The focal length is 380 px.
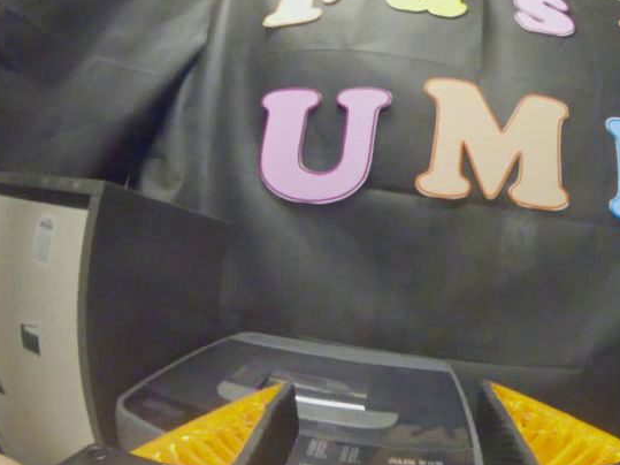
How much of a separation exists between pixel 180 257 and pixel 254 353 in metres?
0.188

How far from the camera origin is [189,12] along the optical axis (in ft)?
2.780

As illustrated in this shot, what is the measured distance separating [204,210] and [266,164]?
0.186m

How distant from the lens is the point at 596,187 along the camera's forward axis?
61.7 centimetres

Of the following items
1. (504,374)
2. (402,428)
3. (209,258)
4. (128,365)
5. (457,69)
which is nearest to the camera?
(402,428)

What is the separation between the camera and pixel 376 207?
0.733 metres

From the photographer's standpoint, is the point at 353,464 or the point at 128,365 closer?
the point at 353,464

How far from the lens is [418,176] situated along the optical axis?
27.98 inches

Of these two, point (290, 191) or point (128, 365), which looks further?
point (290, 191)

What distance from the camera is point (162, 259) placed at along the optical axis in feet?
1.429

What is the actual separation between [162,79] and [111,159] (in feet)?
0.826

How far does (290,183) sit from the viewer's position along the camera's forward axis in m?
0.806

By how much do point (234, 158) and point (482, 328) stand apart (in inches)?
26.71

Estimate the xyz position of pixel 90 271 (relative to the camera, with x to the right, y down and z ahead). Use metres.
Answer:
(-0.213, 0.038, 0.313)

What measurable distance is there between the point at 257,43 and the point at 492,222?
30.70 inches

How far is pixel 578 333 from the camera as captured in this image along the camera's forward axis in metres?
0.589

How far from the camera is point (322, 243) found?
775mm

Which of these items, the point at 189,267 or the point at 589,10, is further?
the point at 589,10

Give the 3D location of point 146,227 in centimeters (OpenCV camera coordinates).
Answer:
(-18.5, -0.7, 39.6)

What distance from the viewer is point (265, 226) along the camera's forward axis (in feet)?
2.676

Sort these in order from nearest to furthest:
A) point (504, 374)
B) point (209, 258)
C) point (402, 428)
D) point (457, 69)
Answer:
point (402, 428) → point (209, 258) → point (504, 374) → point (457, 69)

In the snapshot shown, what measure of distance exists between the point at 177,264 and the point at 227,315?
389 millimetres

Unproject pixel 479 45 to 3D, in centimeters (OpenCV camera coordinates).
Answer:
(36.6, -51.5, 71.9)
